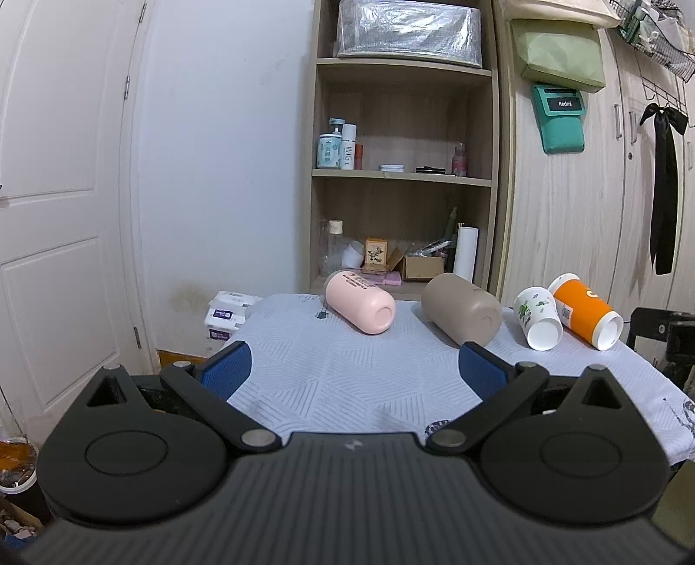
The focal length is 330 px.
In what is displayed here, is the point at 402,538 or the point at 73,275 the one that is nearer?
the point at 402,538

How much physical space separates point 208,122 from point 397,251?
873 mm

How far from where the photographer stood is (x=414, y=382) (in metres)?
0.31

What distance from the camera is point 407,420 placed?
254 millimetres

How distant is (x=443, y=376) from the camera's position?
32.4 centimetres

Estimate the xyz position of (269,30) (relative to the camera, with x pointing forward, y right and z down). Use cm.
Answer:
(98.9, -31.8, -92.1)

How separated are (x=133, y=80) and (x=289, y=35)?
68.7 centimetres

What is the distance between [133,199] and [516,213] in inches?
55.42

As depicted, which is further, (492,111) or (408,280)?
(408,280)

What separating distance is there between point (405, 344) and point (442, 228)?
73.7cm

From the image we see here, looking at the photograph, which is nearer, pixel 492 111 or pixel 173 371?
pixel 173 371

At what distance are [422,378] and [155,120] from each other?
139.3 cm

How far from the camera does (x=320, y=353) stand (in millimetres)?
362

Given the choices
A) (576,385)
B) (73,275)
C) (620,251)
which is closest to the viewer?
(576,385)

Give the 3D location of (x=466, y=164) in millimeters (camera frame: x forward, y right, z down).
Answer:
(959, 371, -330)

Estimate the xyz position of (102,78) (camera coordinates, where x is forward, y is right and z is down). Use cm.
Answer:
(78.7, -93.7, -71.3)

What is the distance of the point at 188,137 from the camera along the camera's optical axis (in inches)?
43.58

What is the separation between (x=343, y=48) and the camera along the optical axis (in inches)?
26.72

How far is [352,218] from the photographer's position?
3.502ft

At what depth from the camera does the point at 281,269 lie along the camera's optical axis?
1209 millimetres

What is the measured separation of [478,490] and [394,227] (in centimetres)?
104.6

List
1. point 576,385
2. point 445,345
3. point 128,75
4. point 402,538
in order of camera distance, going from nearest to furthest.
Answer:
point 402,538 → point 576,385 → point 445,345 → point 128,75

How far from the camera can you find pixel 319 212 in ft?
2.96
